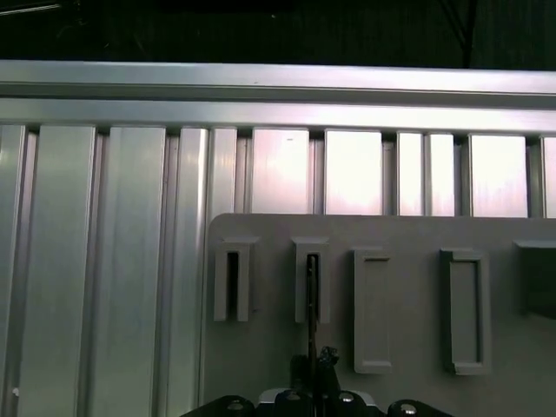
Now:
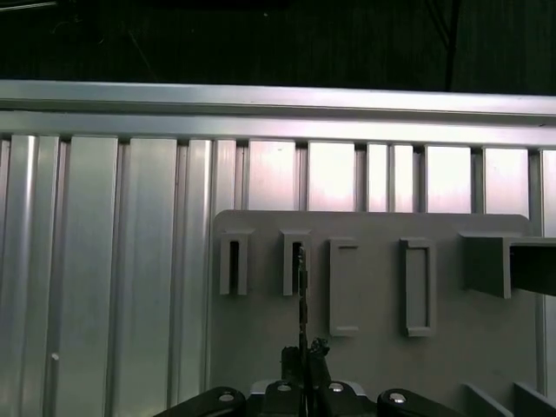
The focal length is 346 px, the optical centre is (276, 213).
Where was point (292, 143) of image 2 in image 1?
[305, 132]
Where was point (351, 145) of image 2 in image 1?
[377, 134]
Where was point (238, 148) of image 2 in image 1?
[240, 139]
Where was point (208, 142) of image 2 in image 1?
[203, 131]
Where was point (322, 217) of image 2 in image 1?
[343, 222]
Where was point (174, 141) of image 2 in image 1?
[162, 130]
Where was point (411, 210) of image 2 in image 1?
[452, 214]
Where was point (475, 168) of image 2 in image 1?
[530, 162]
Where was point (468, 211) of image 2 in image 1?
[524, 215]
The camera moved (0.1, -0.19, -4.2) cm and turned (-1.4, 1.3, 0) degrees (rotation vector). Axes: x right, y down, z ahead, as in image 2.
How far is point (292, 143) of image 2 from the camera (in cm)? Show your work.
Same point in image 1: (305, 132)
Lens distortion: small
With the camera's turn undone = (305, 132) rotated by (1.4, -1.3, 0) degrees = (297, 123)
Shift in y = 123 - 143 = -20 px
Pixels from centre = 123 - 213 = -90 px
Depth = (focal length × move down - pixels from centre × move ahead) / shift = (346 × (-0.19) - (-90) × (-4.2)) / (-20) = (-65.74 - 378) / (-20) = -443.74 / (-20) = 22.2 cm
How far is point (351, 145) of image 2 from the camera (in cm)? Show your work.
Same point in image 1: (377, 134)
Lens distortion: small
With the camera's turn undone = (377, 134) rotated by (1.4, -1.3, 0) degrees = (369, 126)
Shift in y = 126 - 145 = -19 px
Pixels from centre = 126 - 213 = -87 px
Depth = (focal length × move down - pixels from centre × move ahead) / shift = (346 × (-0.19) - (-87) × (-4.2)) / (-19) = (-65.74 - 365.4) / (-19) = -431.14 / (-19) = 22.7 cm
